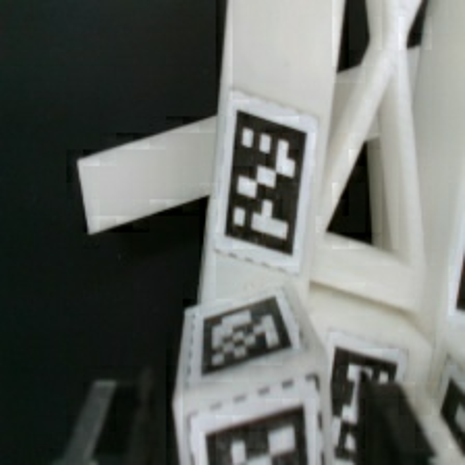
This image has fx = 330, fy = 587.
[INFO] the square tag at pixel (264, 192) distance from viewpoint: 9.0 cm
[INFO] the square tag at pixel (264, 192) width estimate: 2.4 cm
